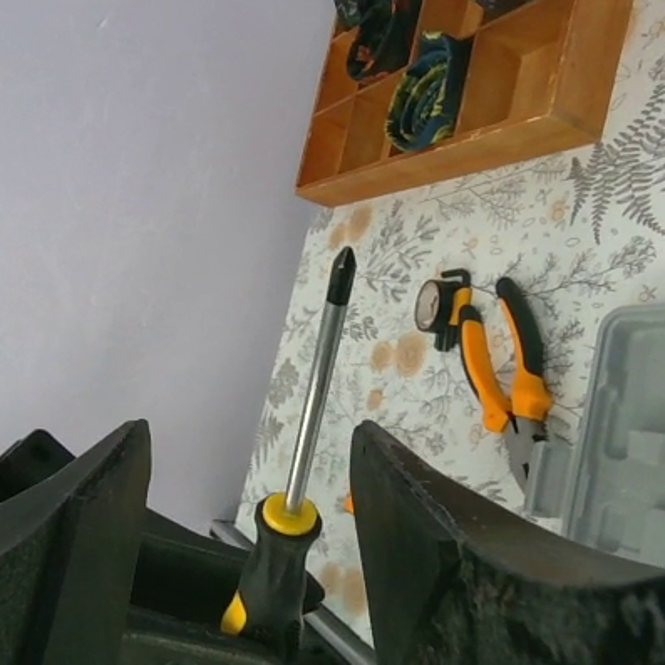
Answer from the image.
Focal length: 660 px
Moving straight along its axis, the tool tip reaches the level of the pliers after 15.2 centimetres.
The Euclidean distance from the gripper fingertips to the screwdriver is 6.2 centimetres.
